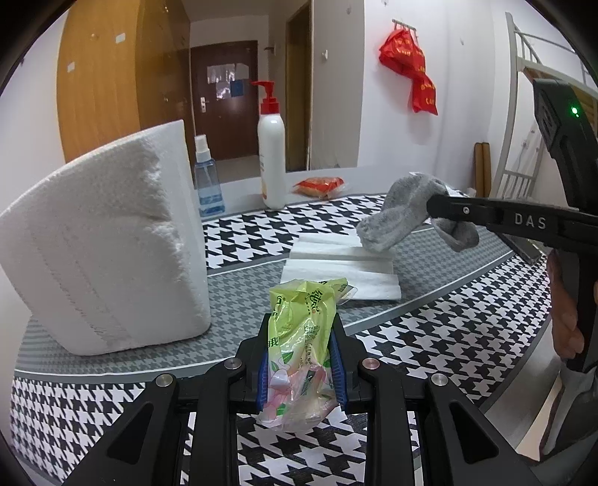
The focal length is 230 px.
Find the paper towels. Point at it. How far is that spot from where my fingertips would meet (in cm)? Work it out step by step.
Where the fingertips would meet: pixel (299, 319), depth ≈ 13.1 cm
Paper towels: pixel (336, 269), depth ≈ 21.1 cm
Forward = object depth − fingertip depth = 21.1 − 13.1 = 8.0 cm
Right of the fingertips ≈ 3.4 cm
Down from the fingertips ≈ -2.6 cm
Distance = √(forward² + right² + down²) = √(8.0² + 3.4² + (-2.6)²) = 9.1 cm
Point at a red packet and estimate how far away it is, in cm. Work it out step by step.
Position in the image: (320, 185)
Opposite edges: (293, 188), (344, 188)
Apparent span = 344 − 293 = 51 px
True span ≈ 8.7 cm
Depth = focal length × true span / apparent span = 230 × 8.7 / 51 = 39.2 cm
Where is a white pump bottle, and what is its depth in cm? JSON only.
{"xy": [272, 157], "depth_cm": 28.7}
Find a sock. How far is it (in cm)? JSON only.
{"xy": [396, 217], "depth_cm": 18.7}
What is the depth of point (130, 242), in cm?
10.3
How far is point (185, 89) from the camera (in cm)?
203.1
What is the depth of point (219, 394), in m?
0.060
